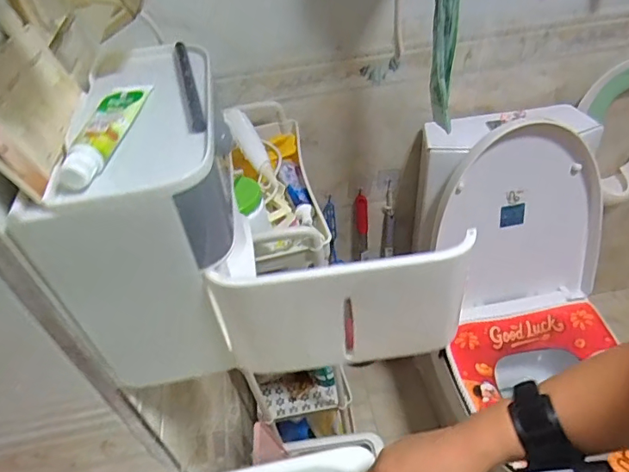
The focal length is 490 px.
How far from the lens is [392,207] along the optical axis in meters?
1.18

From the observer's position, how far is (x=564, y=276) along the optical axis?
109.3 cm

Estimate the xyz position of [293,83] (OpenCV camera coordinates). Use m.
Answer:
(-0.039, -0.287, 0.932)

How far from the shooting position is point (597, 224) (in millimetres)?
1076

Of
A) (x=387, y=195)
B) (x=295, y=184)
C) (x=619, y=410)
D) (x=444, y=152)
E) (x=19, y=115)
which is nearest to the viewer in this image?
(x=19, y=115)

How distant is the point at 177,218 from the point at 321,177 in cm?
79.7

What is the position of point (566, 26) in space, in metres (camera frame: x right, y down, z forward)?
(0.482, -0.401, 0.926)

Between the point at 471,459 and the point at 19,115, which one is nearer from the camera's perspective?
the point at 19,115

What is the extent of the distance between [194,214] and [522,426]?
1.022 feet

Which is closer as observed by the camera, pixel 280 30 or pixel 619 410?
pixel 619 410

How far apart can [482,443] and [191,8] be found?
87.5 cm

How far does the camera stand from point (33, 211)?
0.29 m

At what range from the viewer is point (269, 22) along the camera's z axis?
90.3 centimetres

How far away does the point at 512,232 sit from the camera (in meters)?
1.04

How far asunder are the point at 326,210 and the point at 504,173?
1.362ft

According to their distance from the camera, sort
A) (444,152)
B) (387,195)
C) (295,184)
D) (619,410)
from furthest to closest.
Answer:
(387,195) > (444,152) > (295,184) > (619,410)

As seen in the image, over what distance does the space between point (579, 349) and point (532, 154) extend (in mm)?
441

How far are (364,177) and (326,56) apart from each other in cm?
29.5

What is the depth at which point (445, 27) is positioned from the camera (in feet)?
2.19

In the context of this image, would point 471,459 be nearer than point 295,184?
Yes

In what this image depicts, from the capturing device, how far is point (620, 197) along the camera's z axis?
120.0 cm

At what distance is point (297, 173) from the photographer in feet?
2.81

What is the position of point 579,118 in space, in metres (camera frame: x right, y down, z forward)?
(0.560, -0.248, 1.016)
